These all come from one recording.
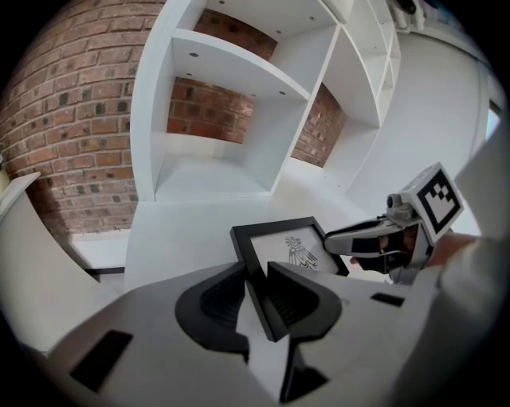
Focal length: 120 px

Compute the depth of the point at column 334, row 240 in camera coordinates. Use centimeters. 14.5
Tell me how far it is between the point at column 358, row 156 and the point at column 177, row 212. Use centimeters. 96.5
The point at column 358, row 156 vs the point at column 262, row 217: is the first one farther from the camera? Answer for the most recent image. Yes.
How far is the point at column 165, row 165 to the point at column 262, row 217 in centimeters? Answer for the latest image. 27.3
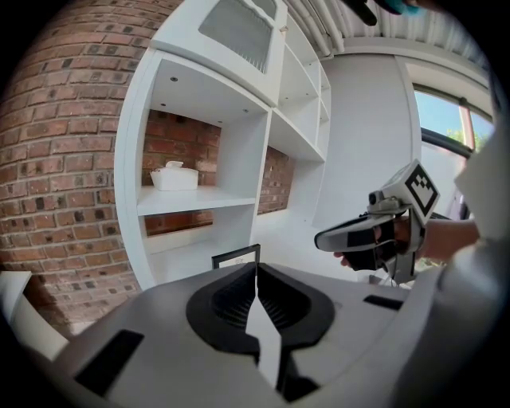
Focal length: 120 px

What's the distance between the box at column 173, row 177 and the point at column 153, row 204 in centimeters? 12.9
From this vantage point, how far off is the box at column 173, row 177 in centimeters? 25.6
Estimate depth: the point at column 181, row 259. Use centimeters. 35.7
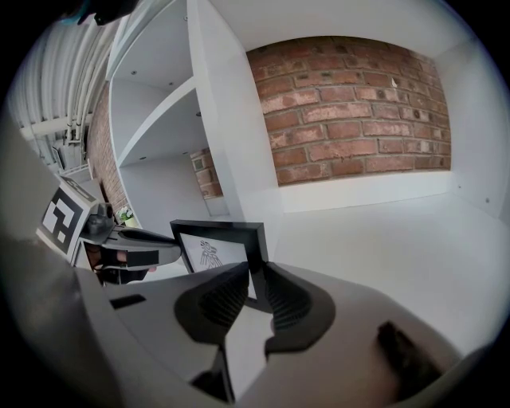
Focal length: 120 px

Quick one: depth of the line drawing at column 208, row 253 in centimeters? 13.5
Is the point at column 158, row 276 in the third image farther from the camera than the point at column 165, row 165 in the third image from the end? No.
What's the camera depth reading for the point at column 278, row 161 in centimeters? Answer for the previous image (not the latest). 90.9
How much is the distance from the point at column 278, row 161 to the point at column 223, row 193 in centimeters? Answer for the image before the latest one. 72.5
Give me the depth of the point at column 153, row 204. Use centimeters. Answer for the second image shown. 15.3
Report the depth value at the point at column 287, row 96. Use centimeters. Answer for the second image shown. 56.0
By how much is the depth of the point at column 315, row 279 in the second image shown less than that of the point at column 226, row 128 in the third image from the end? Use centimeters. 36.6
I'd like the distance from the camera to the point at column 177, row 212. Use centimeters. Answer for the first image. 17.8
